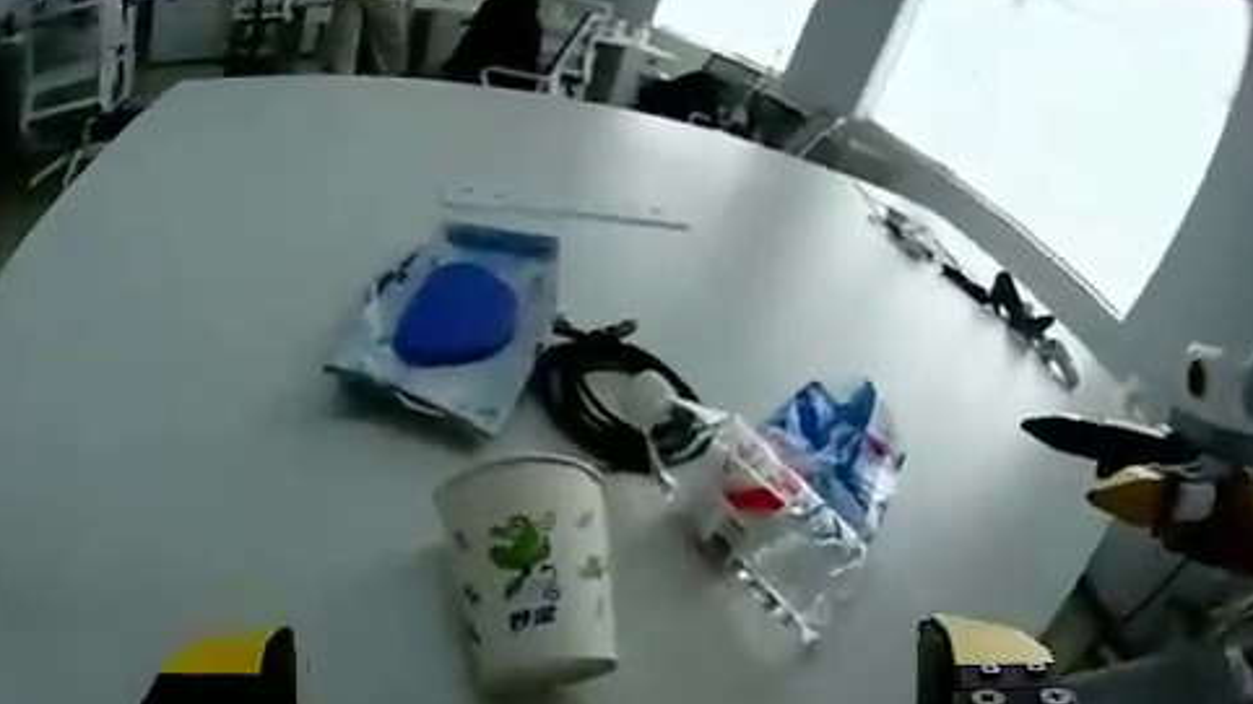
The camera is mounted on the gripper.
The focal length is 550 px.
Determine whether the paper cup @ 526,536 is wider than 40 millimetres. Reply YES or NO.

YES

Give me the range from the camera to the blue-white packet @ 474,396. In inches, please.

12.4 inches

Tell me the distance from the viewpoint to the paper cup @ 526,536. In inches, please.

7.7 inches

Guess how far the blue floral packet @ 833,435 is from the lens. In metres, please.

0.380 metres

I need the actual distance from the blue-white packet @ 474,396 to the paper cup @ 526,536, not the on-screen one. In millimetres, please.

136 millimetres

